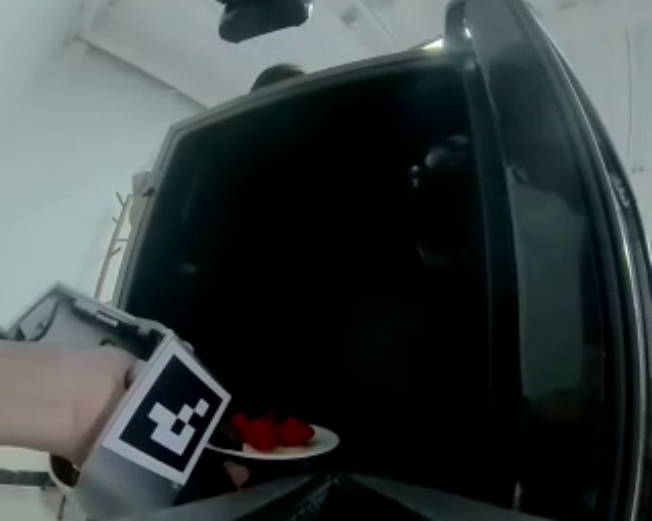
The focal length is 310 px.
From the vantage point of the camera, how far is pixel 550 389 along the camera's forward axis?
0.320ft

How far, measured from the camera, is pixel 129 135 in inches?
70.93

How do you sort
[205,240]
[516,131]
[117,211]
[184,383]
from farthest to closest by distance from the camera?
1. [117,211]
2. [205,240]
3. [516,131]
4. [184,383]

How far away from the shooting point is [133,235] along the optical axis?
0.303 m

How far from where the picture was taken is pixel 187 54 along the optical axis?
74.90 inches

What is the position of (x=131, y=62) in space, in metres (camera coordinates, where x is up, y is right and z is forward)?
(1.443, -1.340, 1.872)

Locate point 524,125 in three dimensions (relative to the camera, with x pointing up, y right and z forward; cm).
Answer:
(7.4, 10.1, 14.3)

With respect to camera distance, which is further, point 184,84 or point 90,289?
point 184,84

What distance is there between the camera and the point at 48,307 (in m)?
0.153

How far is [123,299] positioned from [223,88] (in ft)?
7.654

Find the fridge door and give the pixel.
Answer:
(554, 256)

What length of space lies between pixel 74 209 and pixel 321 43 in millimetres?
1759

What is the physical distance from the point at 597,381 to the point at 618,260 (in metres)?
0.045

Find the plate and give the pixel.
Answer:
(323,442)

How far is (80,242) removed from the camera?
1472 millimetres

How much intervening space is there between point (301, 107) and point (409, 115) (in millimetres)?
99

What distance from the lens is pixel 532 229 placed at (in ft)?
0.417

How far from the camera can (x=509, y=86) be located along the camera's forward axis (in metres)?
0.154

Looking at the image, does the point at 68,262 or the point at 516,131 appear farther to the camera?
the point at 68,262
